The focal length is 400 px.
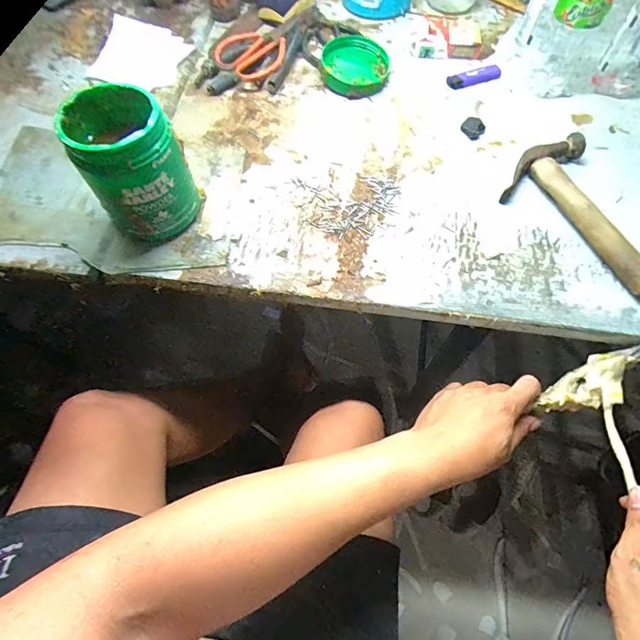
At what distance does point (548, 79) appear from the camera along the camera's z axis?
56.0cm

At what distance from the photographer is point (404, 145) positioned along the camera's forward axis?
516mm

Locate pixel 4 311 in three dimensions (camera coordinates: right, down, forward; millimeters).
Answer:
(-439, -11, 560)

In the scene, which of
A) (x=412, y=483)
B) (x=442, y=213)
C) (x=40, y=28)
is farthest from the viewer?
(x=40, y=28)

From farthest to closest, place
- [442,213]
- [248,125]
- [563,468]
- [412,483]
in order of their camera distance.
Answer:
[563,468] > [248,125] > [442,213] > [412,483]

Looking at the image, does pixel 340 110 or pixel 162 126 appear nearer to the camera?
pixel 162 126

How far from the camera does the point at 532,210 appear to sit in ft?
1.525

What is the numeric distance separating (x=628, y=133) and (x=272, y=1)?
1.721ft

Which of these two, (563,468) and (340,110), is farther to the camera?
(563,468)

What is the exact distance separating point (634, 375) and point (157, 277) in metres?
1.157

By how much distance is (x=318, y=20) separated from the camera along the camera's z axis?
0.605 m

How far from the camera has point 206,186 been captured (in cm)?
48.1

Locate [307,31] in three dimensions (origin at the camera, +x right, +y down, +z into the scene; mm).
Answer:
(-19, -430, 600)

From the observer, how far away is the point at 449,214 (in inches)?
18.39

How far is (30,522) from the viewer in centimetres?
42.1

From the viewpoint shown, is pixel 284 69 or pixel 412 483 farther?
pixel 284 69

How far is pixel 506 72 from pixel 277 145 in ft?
1.139

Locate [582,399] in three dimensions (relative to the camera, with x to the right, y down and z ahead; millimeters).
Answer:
(257, 78, 395)

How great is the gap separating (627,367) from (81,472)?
61.3cm

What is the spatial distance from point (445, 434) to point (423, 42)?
1.782 feet

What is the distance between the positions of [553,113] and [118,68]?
0.639m

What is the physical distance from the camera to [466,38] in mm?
568

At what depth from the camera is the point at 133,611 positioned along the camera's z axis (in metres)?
0.230
